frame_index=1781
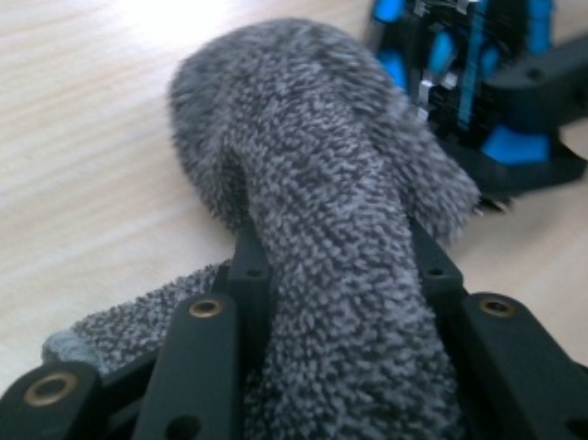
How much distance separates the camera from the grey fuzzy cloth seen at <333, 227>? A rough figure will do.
7cm
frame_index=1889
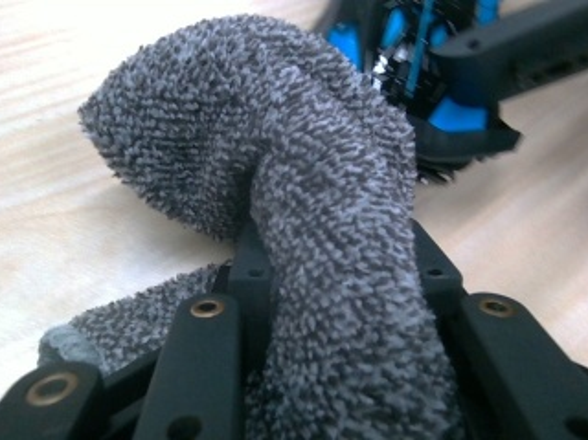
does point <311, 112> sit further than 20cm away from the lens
no
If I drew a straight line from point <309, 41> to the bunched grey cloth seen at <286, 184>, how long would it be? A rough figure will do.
3cm
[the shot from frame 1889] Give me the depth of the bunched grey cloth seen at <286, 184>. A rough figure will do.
7cm
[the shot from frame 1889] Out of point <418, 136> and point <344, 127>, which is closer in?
point <344, 127>
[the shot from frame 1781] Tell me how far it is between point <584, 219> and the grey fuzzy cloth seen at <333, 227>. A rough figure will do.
11cm
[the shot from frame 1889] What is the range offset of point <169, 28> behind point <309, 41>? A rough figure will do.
7cm
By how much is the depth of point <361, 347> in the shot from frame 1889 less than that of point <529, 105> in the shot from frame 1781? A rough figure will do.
4cm
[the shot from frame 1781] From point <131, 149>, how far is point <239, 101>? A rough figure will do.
6cm
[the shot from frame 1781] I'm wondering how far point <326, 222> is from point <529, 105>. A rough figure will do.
6cm
